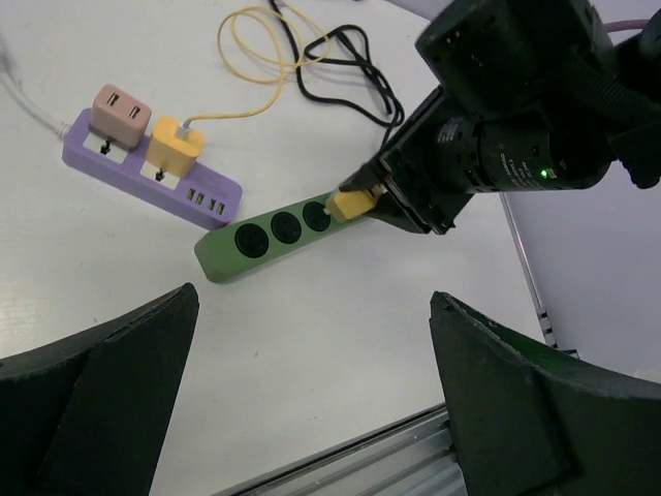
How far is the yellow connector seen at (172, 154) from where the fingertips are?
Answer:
265 millimeters
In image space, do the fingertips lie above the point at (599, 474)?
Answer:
Yes
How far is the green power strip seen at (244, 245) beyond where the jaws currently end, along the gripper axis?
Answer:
178 millimeters
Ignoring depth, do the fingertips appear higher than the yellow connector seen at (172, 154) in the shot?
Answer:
No
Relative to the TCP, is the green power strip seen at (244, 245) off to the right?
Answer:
No
